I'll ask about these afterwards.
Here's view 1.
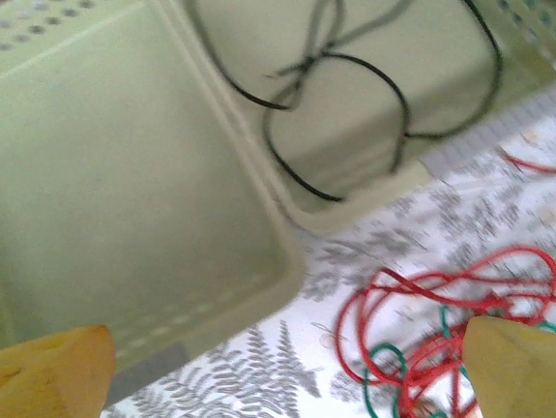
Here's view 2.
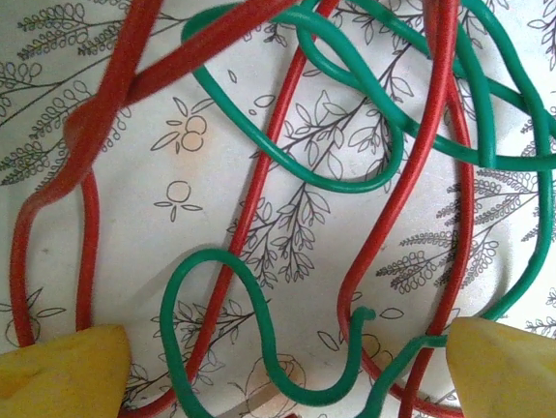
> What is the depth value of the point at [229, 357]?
The point at [229, 357] sits about 9.9 centimeters away.
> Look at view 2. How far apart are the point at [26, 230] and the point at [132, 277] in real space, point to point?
It's about 2.7 centimeters.
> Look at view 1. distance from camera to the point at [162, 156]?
It's roughly 27.7 centimeters from the lens.
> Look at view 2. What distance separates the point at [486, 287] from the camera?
Its depth is about 10.3 centimeters.
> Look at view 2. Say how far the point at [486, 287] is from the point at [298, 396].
That's roughly 5.9 centimeters.
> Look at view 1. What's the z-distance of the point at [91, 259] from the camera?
Looks like 26.3 centimeters.
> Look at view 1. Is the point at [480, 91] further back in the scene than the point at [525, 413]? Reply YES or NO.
YES
